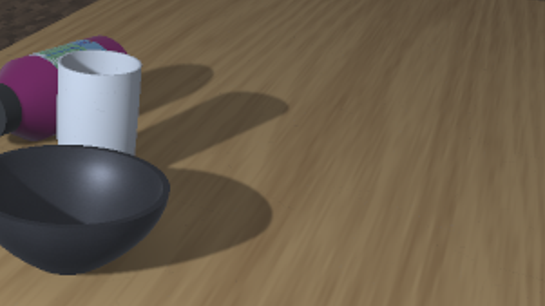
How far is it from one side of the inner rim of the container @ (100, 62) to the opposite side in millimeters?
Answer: 43
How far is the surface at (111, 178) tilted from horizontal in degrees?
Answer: 63
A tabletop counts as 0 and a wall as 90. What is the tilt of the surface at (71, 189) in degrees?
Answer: 52
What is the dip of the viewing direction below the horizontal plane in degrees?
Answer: 22
